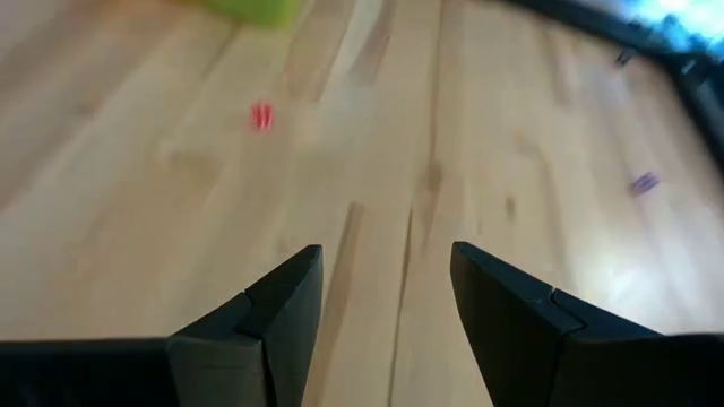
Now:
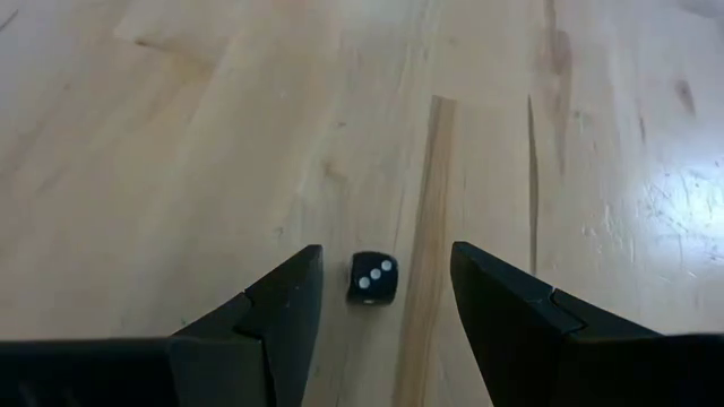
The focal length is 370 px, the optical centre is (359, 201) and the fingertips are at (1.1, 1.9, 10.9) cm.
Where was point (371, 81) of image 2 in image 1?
[313, 190]
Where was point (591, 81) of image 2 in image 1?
[451, 197]
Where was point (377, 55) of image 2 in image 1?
[319, 172]
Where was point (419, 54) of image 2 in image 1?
[345, 171]
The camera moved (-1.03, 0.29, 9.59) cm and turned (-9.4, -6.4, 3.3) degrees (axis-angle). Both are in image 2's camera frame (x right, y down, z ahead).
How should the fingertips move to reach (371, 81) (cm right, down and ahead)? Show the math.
Same point in image 1: (313, 190)
Lens distortion: small
With the camera's turn undone = (313, 190) rotated by (9.4, 6.4, -3.3) degrees = (352, 130)
Parallax in y = 130 - 81 = 49 px
Pixels from centre = 130 - 201 = -71 px
Depth = (focal length · move down - pixels from centre · move ahead) / parallax = (370 · 0.29 - (-71) · 9.59) / 49 = (107.3 - (-680.89)) / 49 = 788.19 / 49 = 16.1 cm
Right of the camera = (x - centre x) · depth / focal length = (371 - 359) · 16.1 / 370 = 0.5 cm
Down from the camera = (y - centre y) · depth / focal length = (81 - 201) · 16.1 / 370 = -5.2 cm
From the fingertips = (right, down, depth) - fingertips = (0.5, -5.2, 16.1) - (1.1, 1.9, 10.9) = (-0.6, -7.1, 5.2) cm
Is that point where the fingertips would close? no
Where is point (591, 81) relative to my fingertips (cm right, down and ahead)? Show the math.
Same point in image 1: (451, 197)
Lens distortion: small
With the camera's turn undone = (451, 197) rotated by (9.4, 6.4, -3.3) degrees = (496, 127)
Parallax in x = 496 - 591 = -95 px
Pixels from centre = 496 - 359 = 137 px
Depth = (focal length · move right - pixels from centre · move ahead) / parallax = (370 · (-1.03) - 137 · 9.59) / (-95) = (-381.1 - 1313.83) / (-95) = -1694.93 / (-95) = 17.8 cm
Right of the camera ≈ 11.3 cm
Down from the camera ≈ -5.9 cm
From the fingertips = (right, down, depth) - fingertips = (11.3, -5.9, 17.8) - (1.1, 1.9, 10.9) = (10.2, -7.8, 6.9) cm
Is that point where the fingertips would close? no
